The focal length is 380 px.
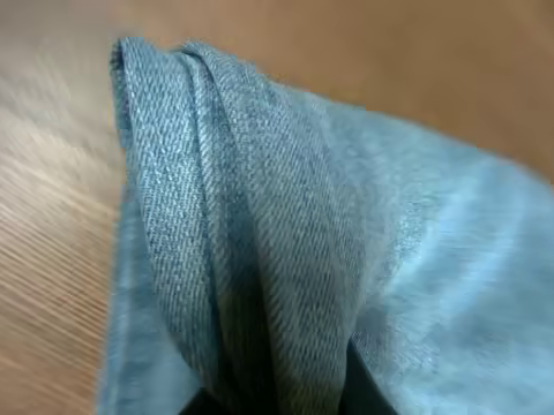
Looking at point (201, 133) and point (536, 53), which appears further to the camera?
point (536, 53)

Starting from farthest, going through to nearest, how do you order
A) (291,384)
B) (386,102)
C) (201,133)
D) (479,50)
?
1. (479,50)
2. (386,102)
3. (201,133)
4. (291,384)

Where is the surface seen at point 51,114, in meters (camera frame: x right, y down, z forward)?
(-0.094, -0.039, 0.160)

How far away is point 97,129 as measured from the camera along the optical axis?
0.165 metres

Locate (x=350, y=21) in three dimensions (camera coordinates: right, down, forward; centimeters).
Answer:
(4.1, -10.3, 20.6)

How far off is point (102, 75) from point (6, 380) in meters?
0.130

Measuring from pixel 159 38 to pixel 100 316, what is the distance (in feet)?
0.416

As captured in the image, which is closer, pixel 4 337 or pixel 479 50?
pixel 4 337

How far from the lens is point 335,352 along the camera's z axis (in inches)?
2.88

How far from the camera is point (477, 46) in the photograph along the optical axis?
233 mm

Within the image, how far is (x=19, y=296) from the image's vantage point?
153 mm

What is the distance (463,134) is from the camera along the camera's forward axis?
0.225 metres

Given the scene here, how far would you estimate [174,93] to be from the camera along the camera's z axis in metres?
0.107

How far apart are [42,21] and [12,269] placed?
4.08 inches

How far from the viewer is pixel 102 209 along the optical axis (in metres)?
0.163

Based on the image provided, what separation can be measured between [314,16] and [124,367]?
0.192 m

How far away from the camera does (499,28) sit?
23.9 cm
